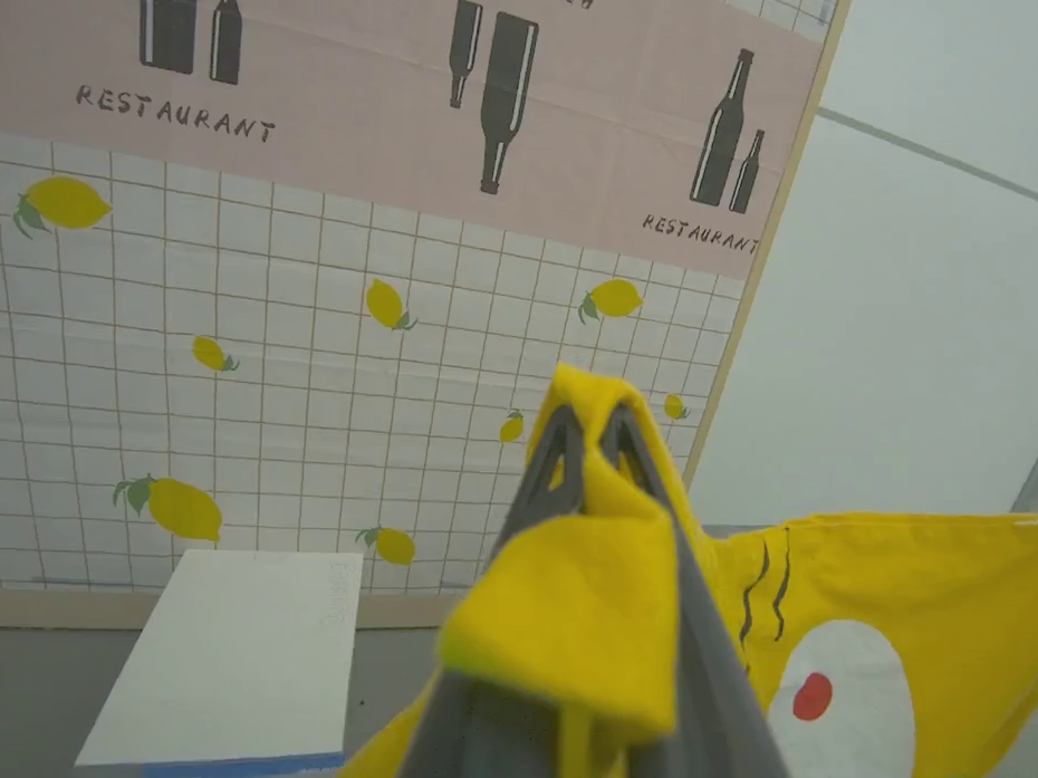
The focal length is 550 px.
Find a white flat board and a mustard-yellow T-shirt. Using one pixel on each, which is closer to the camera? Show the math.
White flat board: at (236, 659), depth ≈ 56.5 cm
Mustard-yellow T-shirt: at (926, 558), depth ≈ 25.4 cm
Compare the depths: 25.4 < 56.5
Closer: mustard-yellow T-shirt
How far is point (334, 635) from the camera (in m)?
0.621
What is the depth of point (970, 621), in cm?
25.8
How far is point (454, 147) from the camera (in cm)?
58.8
